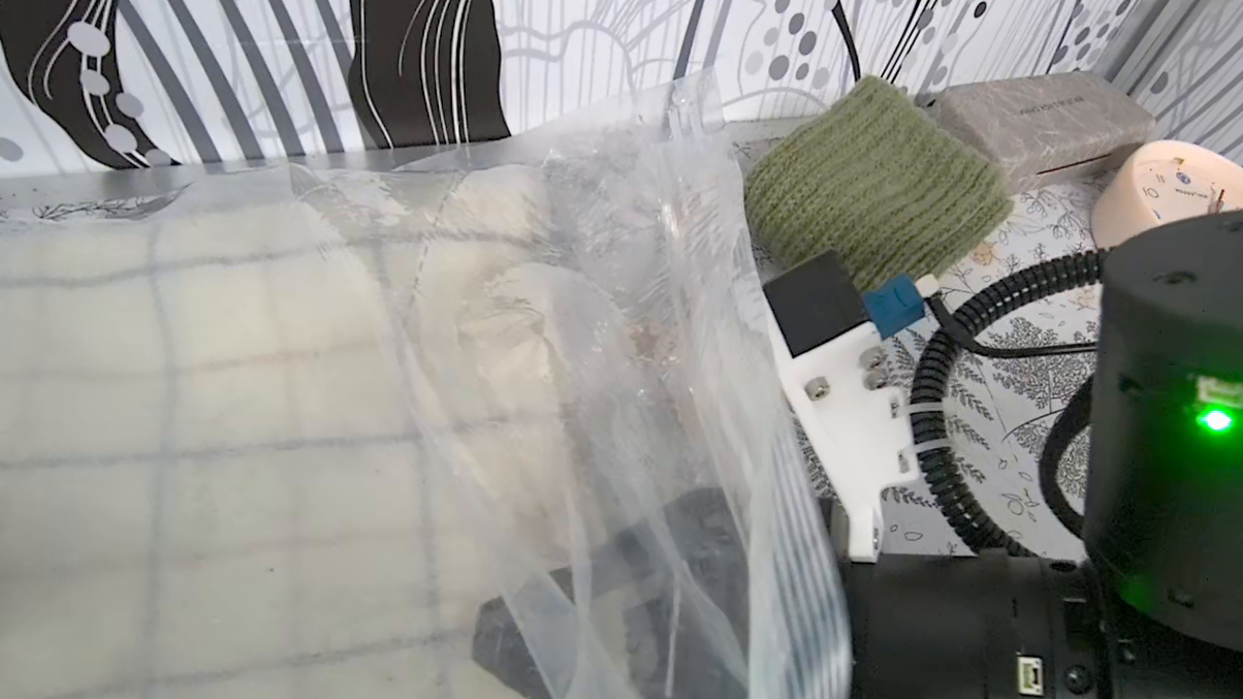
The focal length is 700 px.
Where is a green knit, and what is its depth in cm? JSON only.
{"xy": [874, 188], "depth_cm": 34.5}
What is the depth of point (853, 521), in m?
0.198
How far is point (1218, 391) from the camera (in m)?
0.107
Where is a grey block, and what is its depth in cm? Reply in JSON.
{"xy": [1053, 127], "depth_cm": 43.4}
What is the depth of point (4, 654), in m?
0.209
